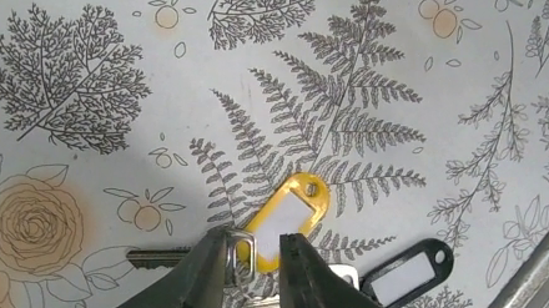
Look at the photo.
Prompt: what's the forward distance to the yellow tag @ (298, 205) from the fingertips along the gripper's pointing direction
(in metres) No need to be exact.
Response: 0.04 m from the fingertips.

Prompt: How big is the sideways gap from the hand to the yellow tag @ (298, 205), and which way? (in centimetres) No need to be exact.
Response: Probably 2 cm right.

